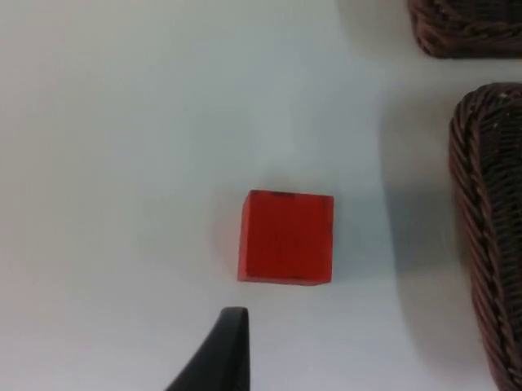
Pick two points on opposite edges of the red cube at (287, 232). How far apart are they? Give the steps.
True size ≈ 5.0 cm
Edge pixels: (284, 282), (290, 193)
Size in the image = √((290 - 284)² + (282 - 193)²) = 89 px
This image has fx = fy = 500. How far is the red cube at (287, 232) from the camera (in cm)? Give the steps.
Depth = focal length × true size / size in the image = 500 × 5.0 / 89 = 28.1 cm
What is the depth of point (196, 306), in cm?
31.0
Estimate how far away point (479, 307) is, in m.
0.271
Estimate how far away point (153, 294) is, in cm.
30.8
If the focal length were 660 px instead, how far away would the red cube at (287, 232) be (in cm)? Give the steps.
Depth = focal length × true size / size in the image = 660 × 5.0 / 89 = 37.1 cm
